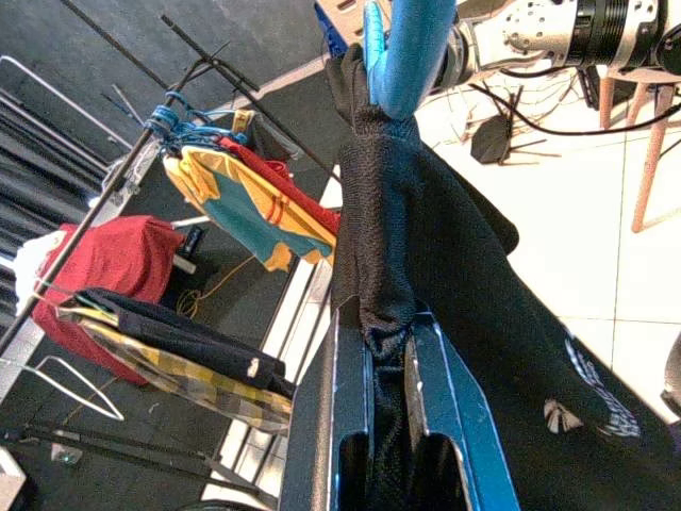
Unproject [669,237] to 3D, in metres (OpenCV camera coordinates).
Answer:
(0.780, -0.037, 1.006)

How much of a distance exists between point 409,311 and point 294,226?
1.135 meters

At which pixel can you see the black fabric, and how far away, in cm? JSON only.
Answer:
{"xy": [388, 267], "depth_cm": 8.3}

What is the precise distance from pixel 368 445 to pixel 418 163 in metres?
0.055

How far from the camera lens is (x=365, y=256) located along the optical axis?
3.37 inches

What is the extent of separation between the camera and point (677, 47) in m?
0.342

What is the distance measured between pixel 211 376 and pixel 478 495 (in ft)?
3.375

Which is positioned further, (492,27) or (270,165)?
(270,165)

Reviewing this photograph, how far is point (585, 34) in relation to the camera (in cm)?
35.6

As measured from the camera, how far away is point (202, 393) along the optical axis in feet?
3.419

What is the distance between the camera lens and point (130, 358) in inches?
37.72

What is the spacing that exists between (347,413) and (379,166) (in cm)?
4.5

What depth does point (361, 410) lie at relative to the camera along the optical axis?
2.70 inches

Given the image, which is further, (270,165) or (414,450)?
(270,165)

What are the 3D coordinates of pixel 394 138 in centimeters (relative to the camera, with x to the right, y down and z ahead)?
(1.1, -2.3, 8.6)

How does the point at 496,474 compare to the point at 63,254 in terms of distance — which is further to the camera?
the point at 63,254

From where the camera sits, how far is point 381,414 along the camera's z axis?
7.9cm

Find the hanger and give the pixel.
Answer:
(410,44)

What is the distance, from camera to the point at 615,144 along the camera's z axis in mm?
1192
